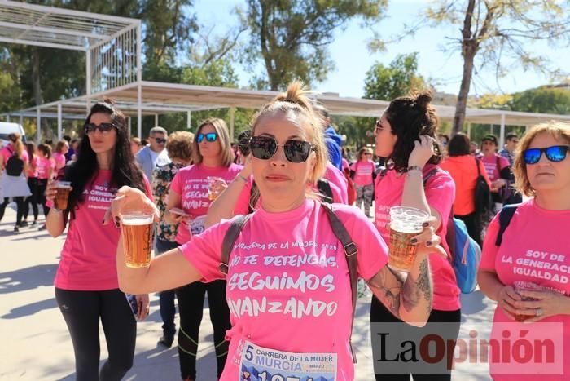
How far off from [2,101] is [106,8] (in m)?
9.43

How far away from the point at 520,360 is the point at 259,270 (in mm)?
1466

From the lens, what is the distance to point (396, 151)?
105 inches

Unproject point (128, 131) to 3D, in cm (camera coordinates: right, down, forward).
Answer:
(-110, -41, 320)

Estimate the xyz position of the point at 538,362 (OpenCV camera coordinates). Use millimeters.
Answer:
(1182, 801, 2125)

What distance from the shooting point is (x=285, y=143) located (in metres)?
1.68

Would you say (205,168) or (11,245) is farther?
(11,245)

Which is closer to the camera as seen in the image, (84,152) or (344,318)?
(344,318)

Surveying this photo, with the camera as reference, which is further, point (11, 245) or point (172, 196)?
point (11, 245)

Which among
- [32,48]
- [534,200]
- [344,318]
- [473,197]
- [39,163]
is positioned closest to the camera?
[344,318]

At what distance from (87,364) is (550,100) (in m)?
72.8

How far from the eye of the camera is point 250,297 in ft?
5.23

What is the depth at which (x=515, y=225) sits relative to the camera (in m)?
2.29

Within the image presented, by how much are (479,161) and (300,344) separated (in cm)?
545

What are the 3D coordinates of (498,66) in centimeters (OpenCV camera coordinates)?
(466, -270, 995)

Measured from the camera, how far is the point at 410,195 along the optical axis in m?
2.23

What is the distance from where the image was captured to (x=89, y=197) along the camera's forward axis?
9.48ft

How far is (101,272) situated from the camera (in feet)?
9.05

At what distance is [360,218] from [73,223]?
6.53 ft

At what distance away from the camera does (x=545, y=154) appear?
87.7 inches

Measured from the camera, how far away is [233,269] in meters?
1.67

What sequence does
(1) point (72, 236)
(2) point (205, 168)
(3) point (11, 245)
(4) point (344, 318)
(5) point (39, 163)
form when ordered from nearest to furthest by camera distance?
(4) point (344, 318), (1) point (72, 236), (2) point (205, 168), (3) point (11, 245), (5) point (39, 163)

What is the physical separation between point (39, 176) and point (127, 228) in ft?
36.3
